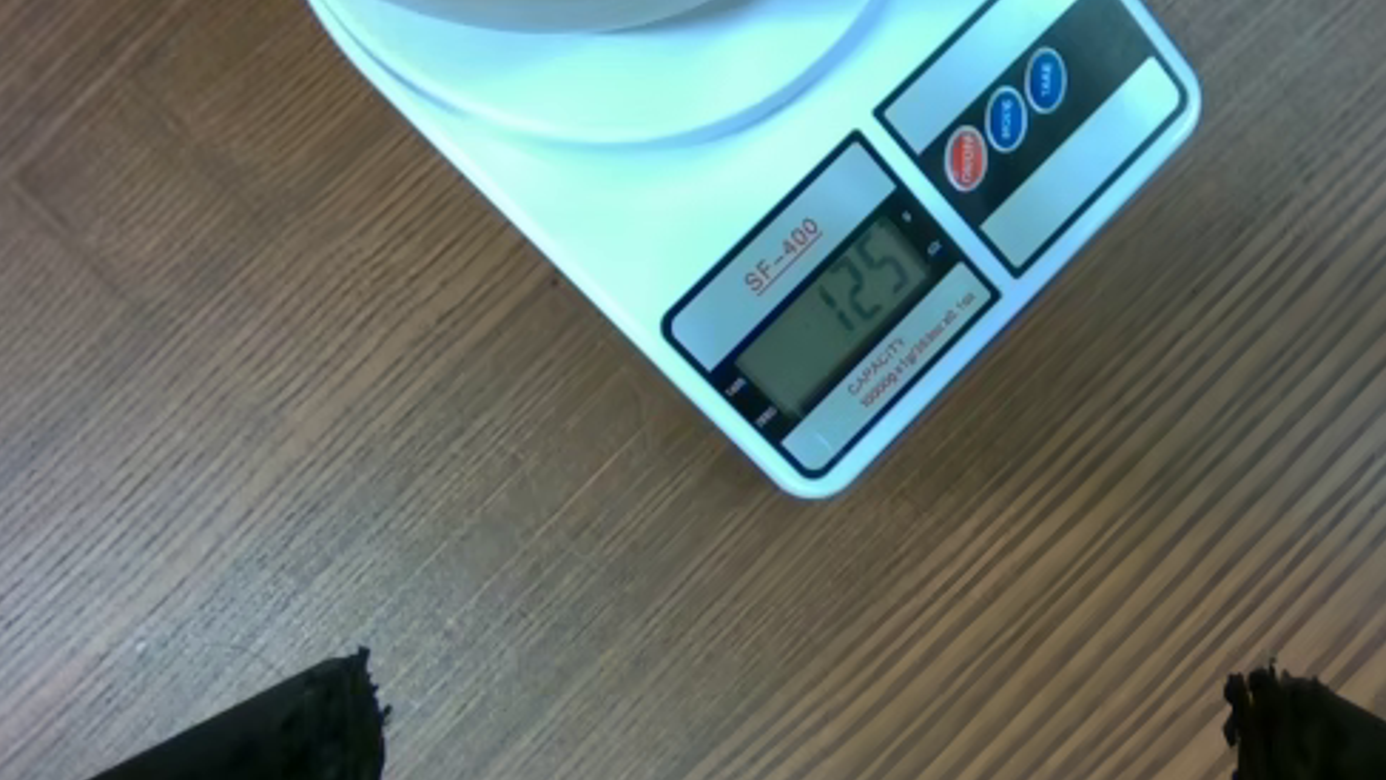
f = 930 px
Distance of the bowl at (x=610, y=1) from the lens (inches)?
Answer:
5.6 in.
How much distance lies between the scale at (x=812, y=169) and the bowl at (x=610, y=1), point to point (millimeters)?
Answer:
83 mm.
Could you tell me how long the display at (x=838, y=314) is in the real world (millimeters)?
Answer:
50 mm.
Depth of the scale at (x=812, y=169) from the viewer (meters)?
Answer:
0.221 m.
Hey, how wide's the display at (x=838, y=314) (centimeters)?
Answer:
2.0 cm.
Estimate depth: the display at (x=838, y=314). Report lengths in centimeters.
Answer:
22.7 cm.
